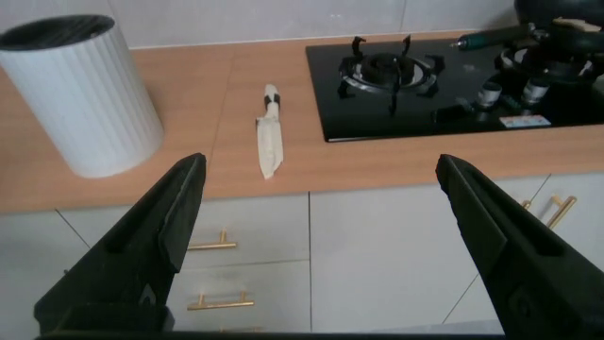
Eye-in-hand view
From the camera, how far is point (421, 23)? 822 millimetres
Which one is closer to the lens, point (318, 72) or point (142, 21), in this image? Point (318, 72)
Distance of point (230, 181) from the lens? 459 millimetres
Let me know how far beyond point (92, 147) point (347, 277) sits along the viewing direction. 261 millimetres
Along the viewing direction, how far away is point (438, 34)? 804 millimetres
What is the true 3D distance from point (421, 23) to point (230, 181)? 697 millimetres
